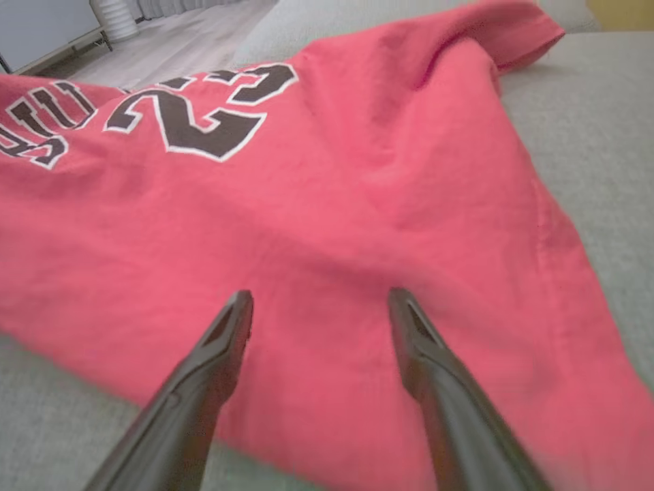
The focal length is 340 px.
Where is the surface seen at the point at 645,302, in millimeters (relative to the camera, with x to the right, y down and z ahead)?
(101, 18, 106)

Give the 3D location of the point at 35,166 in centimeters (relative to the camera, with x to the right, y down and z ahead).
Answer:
(-13.6, -3.7, 15.2)

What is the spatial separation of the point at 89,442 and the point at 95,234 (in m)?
0.08

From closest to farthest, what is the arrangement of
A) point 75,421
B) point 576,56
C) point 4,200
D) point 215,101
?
point 75,421, point 4,200, point 215,101, point 576,56

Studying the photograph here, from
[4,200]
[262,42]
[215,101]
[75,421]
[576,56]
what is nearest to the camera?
[75,421]

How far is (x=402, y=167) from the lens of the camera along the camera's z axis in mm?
147

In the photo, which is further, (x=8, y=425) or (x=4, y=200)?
(x=4, y=200)

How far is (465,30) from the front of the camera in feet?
0.65

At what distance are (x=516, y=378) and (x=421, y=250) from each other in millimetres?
50

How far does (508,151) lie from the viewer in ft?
0.45

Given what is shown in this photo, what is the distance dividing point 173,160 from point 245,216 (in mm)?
53

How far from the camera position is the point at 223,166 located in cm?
14.6

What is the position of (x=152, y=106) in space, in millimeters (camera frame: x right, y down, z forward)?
(-91, -72, 177)

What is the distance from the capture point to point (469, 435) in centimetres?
6.2

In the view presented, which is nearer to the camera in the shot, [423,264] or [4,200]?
[423,264]

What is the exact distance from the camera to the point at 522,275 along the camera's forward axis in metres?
0.11

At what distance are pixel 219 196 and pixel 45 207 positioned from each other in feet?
0.28

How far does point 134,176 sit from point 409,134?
0.420 feet

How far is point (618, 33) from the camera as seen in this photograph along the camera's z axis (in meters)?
0.30

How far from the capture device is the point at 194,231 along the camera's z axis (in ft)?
0.44

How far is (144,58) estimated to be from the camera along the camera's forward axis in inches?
83.48

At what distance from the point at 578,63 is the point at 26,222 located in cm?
32.7

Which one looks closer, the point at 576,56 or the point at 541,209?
the point at 541,209
